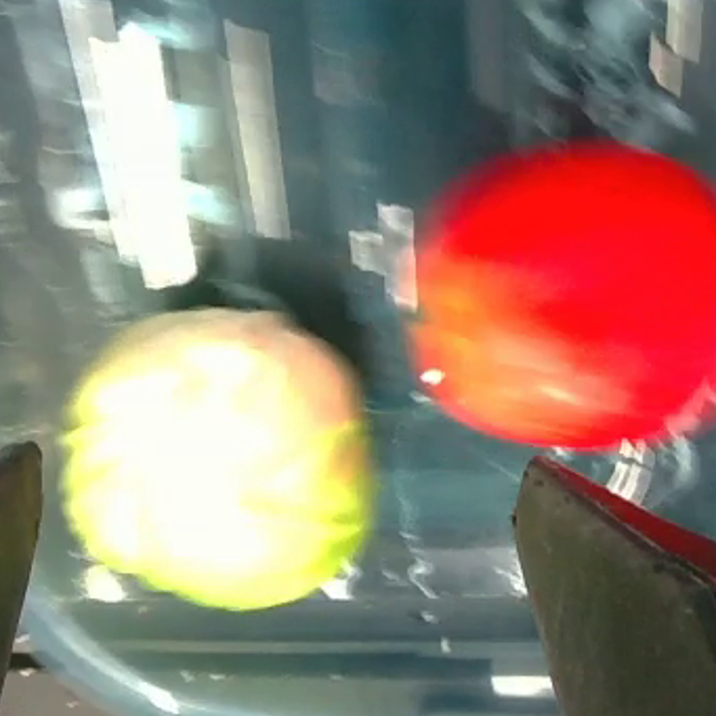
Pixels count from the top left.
Is the red fruit at pixel column 593, row 286 over to the left of my hand? Yes or no?
Answer: no
Say the gripper slides left. Does it end up farther from the green fruit at pixel column 215, row 437? Yes or no?
Answer: no
If the green fruit at pixel column 215, row 437 is your reference, is the red fruit at pixel column 593, row 286 up or down in this image?
Answer: up
